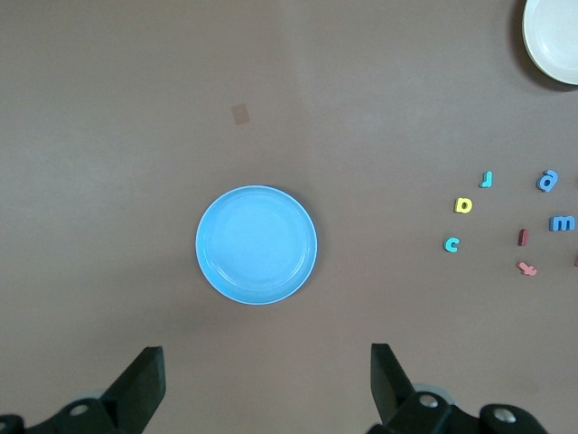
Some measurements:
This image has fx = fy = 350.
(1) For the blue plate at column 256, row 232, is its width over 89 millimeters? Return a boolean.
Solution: True
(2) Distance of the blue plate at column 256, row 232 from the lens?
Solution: The camera is 58.7 centimeters from the blue plate at column 256, row 232.
